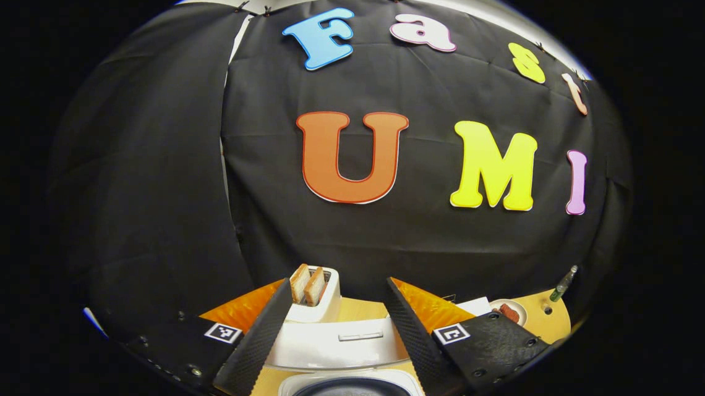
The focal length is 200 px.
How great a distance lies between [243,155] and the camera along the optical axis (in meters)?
0.518

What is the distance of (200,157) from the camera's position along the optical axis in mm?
436

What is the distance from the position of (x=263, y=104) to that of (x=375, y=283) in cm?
72.5

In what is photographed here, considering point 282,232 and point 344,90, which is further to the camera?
point 282,232

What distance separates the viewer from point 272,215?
1.842 feet

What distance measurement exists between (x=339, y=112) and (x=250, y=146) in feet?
0.927

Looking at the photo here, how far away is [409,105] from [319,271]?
0.538 meters

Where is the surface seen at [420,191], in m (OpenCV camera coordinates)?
(0.188, -0.020, 0.525)

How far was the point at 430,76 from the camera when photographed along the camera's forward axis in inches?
17.17

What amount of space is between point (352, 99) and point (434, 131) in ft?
0.817

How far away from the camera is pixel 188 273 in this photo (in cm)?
40.8

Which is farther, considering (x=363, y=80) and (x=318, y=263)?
(x=318, y=263)

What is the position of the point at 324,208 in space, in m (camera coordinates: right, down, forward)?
(-0.080, 0.034, 0.555)

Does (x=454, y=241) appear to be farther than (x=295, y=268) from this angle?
No

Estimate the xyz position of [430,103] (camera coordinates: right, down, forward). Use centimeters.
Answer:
(22.1, -30.2, 46.4)

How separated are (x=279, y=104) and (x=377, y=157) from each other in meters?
0.344

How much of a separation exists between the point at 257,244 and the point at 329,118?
0.516 metres

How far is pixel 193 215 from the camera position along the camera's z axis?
0.436 metres

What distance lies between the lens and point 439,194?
0.521 meters

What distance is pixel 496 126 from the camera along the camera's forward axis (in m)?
0.442

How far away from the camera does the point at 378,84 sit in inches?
18.45
